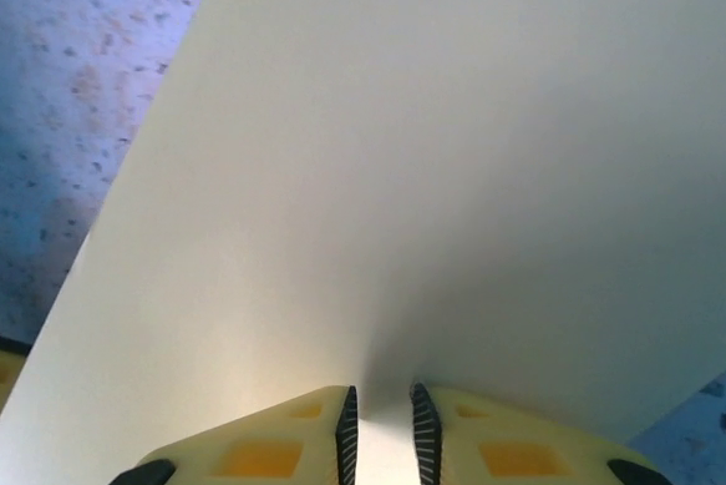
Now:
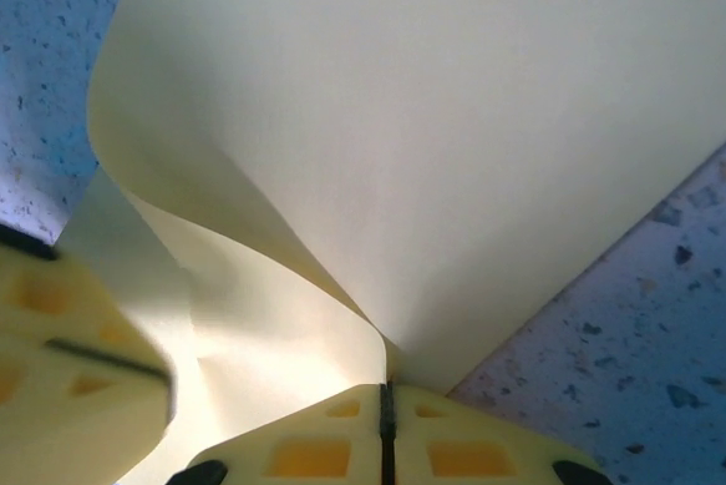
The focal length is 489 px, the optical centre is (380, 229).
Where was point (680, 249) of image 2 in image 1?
[724, 417]
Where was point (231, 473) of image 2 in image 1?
on the gripper
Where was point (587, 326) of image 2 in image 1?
hidden
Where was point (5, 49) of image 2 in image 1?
[31, 185]
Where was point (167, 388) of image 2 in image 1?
moved
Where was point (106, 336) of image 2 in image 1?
moved
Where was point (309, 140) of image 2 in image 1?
[364, 299]
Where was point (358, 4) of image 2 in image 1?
[415, 189]
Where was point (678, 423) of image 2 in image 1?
out of view
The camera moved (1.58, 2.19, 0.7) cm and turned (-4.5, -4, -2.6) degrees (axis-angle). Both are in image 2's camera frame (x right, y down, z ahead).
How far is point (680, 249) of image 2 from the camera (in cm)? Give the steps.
Match in image 1: (724, 417)
Lens distortion: small
With the camera's turn undone = (724, 417) rotated by (4.5, 4, 2.6) degrees = (758, 399)
Parallax in y = 399 - 249 = 150 px
Pixels from centre = 399 - 229 = 170 px
Depth = (focal length * move down - pixels from centre * move ahead) / parallax = (489 * 2.19 - 170 * 0.7) / 150 = (1070.91 - 119) / 150 = 951.91 / 150 = 6.3 cm
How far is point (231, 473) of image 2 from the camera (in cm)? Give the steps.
Match in image 1: it moves with the camera, so can't triangulate
Depth by eye ≈ 6.1 cm
